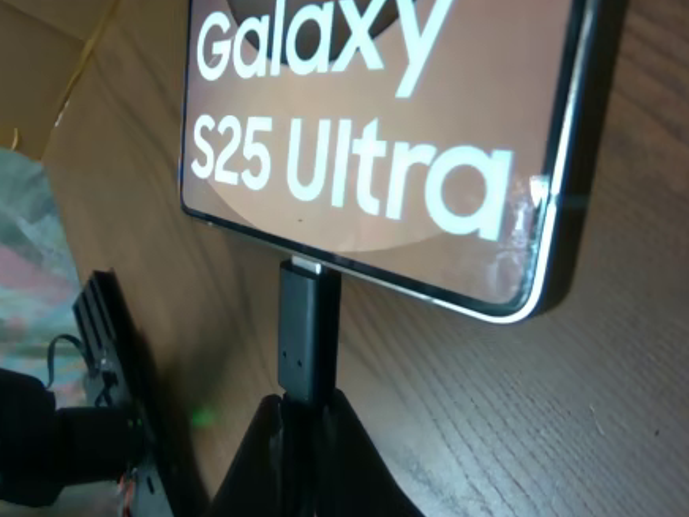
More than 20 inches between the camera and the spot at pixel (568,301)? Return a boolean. False
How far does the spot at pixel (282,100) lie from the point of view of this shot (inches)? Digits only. 3.3
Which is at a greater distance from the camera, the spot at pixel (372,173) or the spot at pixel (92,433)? spot at pixel (92,433)
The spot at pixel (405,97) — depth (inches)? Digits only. 2.8
